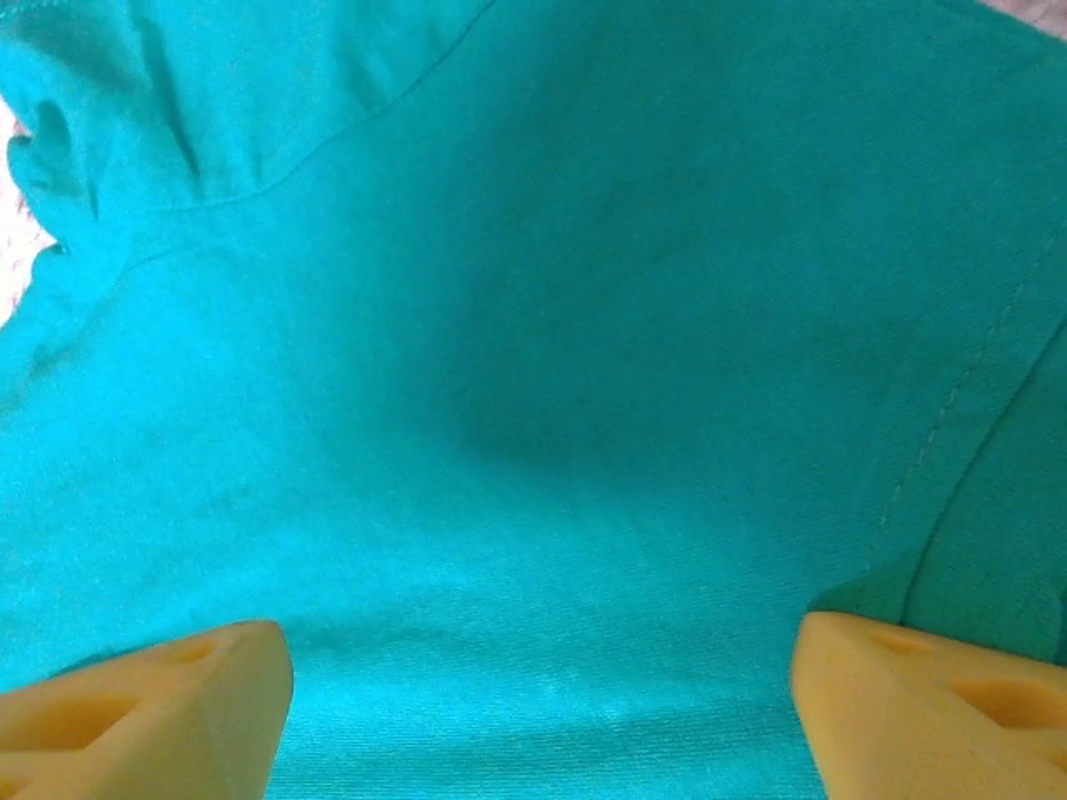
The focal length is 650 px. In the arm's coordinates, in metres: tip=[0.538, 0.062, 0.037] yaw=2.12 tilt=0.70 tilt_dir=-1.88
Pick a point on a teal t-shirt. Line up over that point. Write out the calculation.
Teal t-shirt: at (520, 349)
Going straight down, the gripper lands at: (590, 621)
Error right in the picture ≈ -0.012 m
Error up in the picture ≈ 0.046 m
Picture right, in the arm's axes = (cos(yaw), sin(yaw)) = (cos(2.12), sin(2.12)) = (-0.522, 0.853)
Picture up, in the arm's axes = (-sin(yaw), cos(yaw)) = (-0.853, -0.522)
Move = error right × picture right + error up × picture up = -0.012 × (-0.522, 0.853) + 0.046 × (-0.853, -0.522) = (-0.033, -0.034) m
New position = tip + move = (0.538, 0.062) + (-0.033, -0.034) = (0.505, 0.028) m
Distance to move = √((-0.033)² + (-0.034)²) = 0.047 m
Lined up before the move (within 0.02 m)? 0.047 ≥ 0.02, so no
